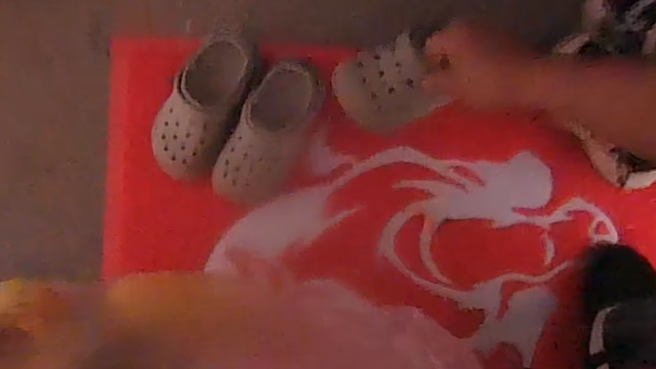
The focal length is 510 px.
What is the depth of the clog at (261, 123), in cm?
61.2
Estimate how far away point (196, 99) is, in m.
0.588
